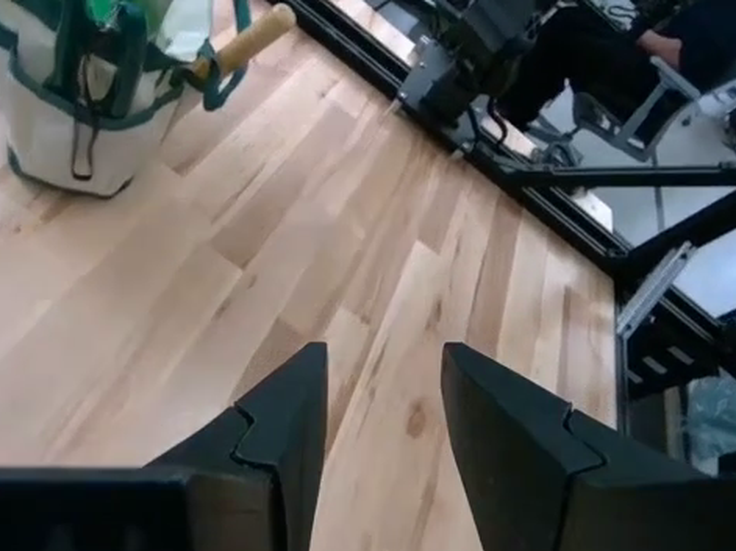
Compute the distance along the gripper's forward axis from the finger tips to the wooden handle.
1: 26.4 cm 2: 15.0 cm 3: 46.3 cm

1

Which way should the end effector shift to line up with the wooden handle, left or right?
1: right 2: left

2

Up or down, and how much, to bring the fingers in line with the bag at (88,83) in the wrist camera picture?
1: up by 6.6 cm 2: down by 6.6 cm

1

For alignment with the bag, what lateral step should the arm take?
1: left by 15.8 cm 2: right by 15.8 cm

1

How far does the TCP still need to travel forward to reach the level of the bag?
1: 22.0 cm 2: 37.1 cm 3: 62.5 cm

1

